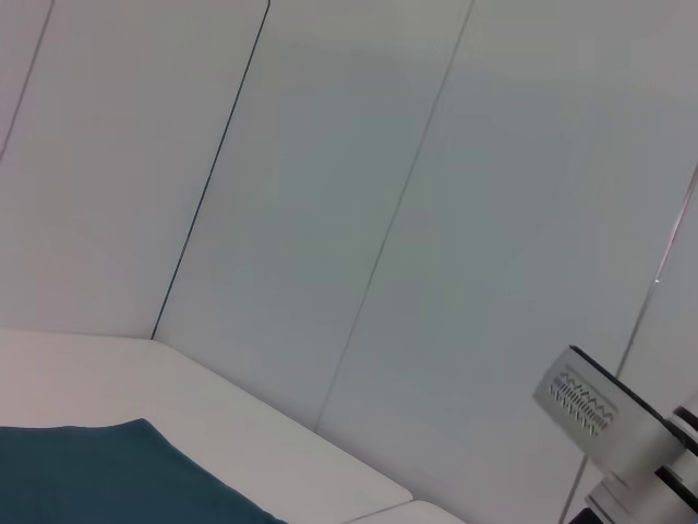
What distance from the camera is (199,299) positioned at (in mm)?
1182

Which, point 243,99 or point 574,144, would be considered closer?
point 574,144

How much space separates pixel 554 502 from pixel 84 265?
30.18 inches

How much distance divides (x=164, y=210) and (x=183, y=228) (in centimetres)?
6.0

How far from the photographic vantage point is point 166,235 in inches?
45.94

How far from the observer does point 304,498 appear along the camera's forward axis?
782 mm

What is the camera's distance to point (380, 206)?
3.396 feet

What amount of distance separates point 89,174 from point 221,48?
0.32 m

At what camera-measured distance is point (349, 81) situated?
109.3cm

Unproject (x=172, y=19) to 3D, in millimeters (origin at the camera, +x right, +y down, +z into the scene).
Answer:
(-264, -388, 1052)

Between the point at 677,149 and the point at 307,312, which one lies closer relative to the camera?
the point at 677,149

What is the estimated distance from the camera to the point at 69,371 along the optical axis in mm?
902

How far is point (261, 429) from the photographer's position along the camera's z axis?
0.96 meters

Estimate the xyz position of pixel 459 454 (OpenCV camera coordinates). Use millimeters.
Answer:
(163, 261, 921)

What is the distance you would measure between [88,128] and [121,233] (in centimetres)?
18.1

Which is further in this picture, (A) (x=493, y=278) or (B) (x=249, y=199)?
(B) (x=249, y=199)

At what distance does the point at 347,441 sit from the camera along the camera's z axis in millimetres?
1010

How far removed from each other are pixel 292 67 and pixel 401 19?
8.15 inches

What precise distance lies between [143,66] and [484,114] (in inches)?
20.68

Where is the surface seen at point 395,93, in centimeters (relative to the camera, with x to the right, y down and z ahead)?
(8.5, -27.2, 104.9)

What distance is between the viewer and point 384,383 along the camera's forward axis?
99.2 centimetres
